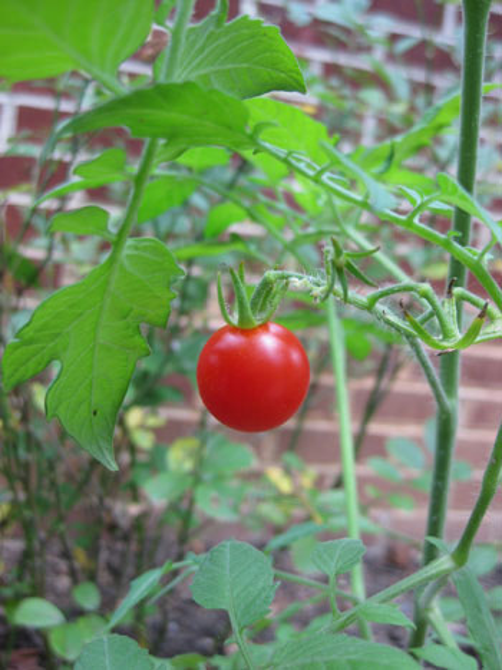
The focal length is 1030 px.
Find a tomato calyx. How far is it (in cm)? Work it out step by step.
Location: (253, 303)
Edge pixels: (221, 312), (289, 284)
Span in pixels = √((289 - 221)² + (312 - 284)²) = 74 px
Physical span ≈ 1.7 cm
Distance = focal length · physical span / span in pixels = 1030 · 1.7 / 74 = 23.7 cm
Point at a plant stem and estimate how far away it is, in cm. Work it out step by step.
Location: (346, 445)
Edge pixels: (332, 296), (363, 634)
Span in pixels = √((363 - 332)² + (634 - 296)²) = 339 px
Physical span ≈ 11.0 cm
Distance = focal length · physical span / span in pixels = 1030 · 11.0 / 339 = 33.4 cm
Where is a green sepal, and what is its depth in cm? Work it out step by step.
Location: (223, 303)
Edge pixels: (218, 273), (228, 324)
Span in pixels = √((228 - 218)² + (324 - 273)²) = 52 px
Physical span ≈ 1.2 cm
Distance = focal length · physical span / span in pixels = 1030 · 1.2 / 52 = 23.8 cm
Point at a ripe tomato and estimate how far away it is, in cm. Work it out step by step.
Location: (253, 376)
Edge pixels: (198, 386), (307, 365)
Span in pixels = √((307 - 198)² + (386 - 365)²) = 111 px
Physical span ≈ 2.5 cm
Distance = focal length · physical span / span in pixels = 1030 · 2.5 / 111 = 23.2 cm
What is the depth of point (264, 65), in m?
0.206
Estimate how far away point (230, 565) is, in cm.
22.9
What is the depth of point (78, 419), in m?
0.234
